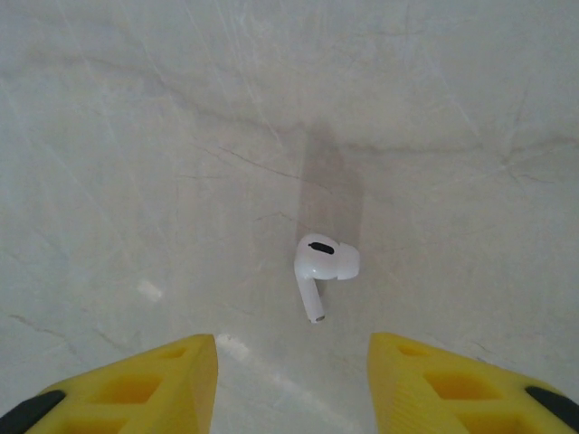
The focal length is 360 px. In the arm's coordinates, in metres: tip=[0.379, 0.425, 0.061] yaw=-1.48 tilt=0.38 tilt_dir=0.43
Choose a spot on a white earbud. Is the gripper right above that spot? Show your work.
White earbud: pixel (322, 259)
Where the gripper would land: (305, 300)
Error right in the image ≈ 0.007 m
Error up in the image ≈ 0.018 m
Image right, in the arm's axes = (cos(yaw), sin(yaw)) = (cos(-1.48), sin(-1.48)) = (0.091, -0.996)
Image up, in the arm's axes = (-sin(yaw), cos(yaw)) = (0.996, 0.091)
Move = error right · image right + error up · image up = 0.007 · (0.091, -0.996) + 0.018 · (0.996, 0.091) = (0.019, -0.005) m
New position = tip + move = (0.379, 0.425) + (0.019, -0.005) = (0.398, 0.420) m
Length of the move = √(0.019² + (-0.005)²) = 0.01965 m
Lined up (within 0.02 m)? 0.01965 < 0.02, so yes
